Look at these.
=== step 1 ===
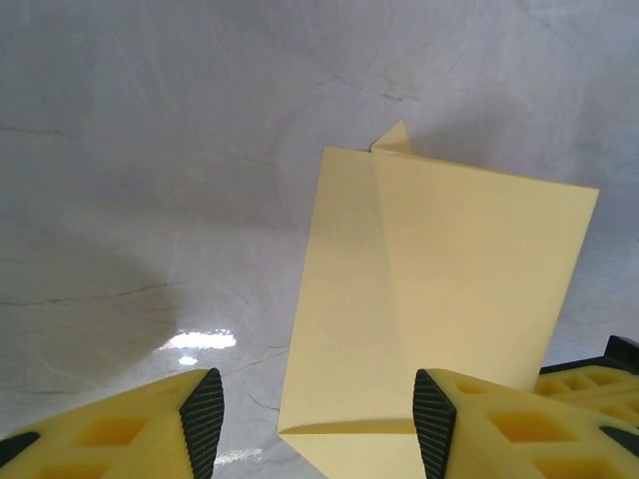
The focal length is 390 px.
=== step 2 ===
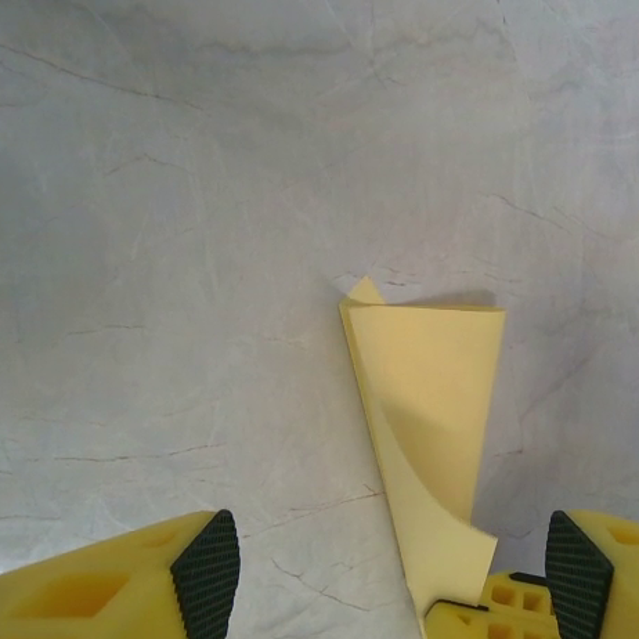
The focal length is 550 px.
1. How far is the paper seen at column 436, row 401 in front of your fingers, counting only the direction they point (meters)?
0.107 m
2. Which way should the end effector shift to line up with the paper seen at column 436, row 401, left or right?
right
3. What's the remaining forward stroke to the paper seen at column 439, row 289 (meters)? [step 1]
0.046 m
